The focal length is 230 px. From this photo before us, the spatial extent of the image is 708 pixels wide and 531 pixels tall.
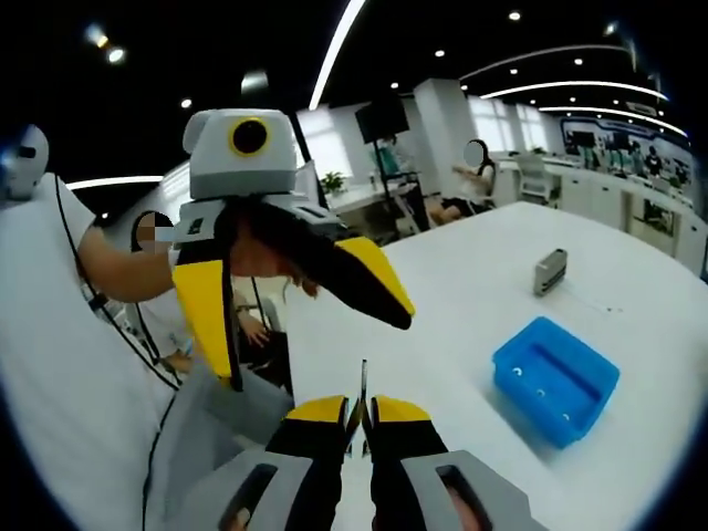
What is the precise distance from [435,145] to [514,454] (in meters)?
4.597

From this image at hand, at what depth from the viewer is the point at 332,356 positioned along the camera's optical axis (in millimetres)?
411

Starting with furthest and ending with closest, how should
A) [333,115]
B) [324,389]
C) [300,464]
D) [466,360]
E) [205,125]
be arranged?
[333,115]
[324,389]
[466,360]
[205,125]
[300,464]

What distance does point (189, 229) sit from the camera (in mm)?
105

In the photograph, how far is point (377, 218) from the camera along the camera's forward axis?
2710 millimetres

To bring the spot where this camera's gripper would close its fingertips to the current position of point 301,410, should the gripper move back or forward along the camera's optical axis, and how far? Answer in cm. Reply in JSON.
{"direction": "back", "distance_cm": 4.3}

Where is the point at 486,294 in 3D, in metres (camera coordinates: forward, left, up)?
(0.433, -0.268, -0.022)

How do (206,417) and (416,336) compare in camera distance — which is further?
(416,336)

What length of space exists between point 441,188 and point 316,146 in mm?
2515

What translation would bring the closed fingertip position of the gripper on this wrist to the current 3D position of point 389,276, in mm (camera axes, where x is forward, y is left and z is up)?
(0, -14, 66)

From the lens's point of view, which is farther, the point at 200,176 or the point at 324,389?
the point at 324,389

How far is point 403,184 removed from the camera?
2.228 m

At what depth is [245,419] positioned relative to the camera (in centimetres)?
26.0

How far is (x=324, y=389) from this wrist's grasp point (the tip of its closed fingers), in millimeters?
252

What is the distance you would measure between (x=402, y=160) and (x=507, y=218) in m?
1.292

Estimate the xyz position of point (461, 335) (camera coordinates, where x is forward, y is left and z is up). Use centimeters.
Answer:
(36.3, -17.9, -8.7)

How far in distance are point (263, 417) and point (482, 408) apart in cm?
30.5

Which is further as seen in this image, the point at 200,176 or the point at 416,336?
the point at 416,336

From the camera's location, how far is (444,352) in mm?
347

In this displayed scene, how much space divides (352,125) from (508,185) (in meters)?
3.030

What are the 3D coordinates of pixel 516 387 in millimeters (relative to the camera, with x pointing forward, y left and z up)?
(215, -193, -125)

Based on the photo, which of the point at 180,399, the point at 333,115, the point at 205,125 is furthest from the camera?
the point at 333,115

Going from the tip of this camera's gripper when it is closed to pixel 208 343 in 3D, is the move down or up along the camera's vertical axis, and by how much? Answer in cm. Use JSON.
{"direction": "up", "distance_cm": 4.0}

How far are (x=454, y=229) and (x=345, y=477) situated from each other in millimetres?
806

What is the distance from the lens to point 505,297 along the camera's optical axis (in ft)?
1.334

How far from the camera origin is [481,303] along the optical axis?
1.360 feet

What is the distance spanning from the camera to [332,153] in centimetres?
388.9
